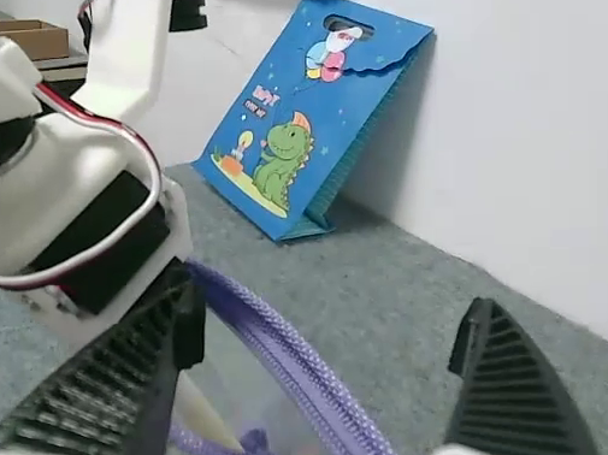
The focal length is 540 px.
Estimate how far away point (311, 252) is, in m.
0.552
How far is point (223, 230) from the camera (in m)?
0.583
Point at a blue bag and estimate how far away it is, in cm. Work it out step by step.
Location: (320, 117)
Opposite edges: (248, 218), (362, 6)
Size in the image = sqrt((362 - 248)^2 + (218 - 6)^2) = 241 px
Real size: about 25.6 cm
Distance = focal length * real size / size in the image = 540 * 25.6 / 241 = 57.4 cm
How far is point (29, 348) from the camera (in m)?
0.408
